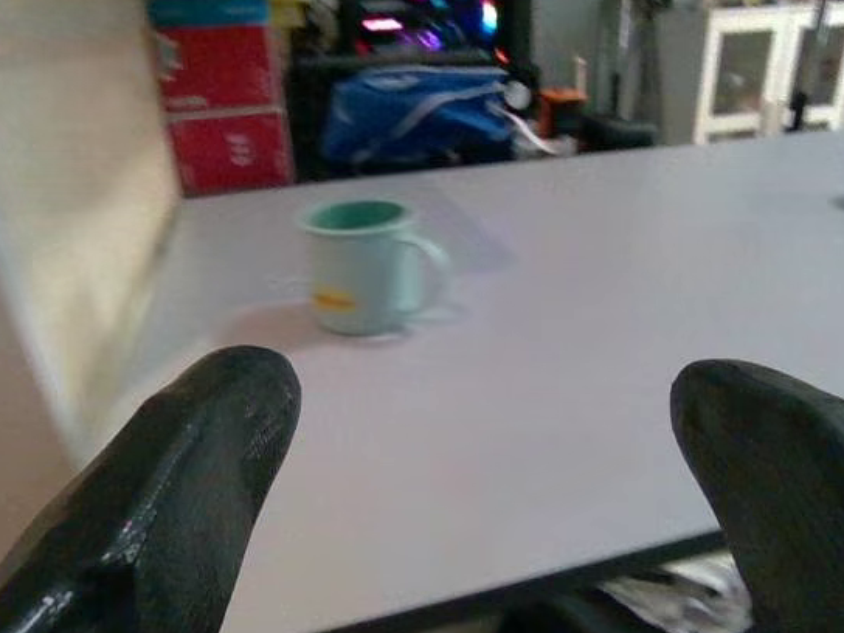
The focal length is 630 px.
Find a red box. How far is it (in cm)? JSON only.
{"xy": [231, 151], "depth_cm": 86.3}
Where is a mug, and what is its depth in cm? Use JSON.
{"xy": [365, 247], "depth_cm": 41.1}
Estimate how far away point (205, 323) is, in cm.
47.7
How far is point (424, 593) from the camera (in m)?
0.250
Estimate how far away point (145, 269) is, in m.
0.586
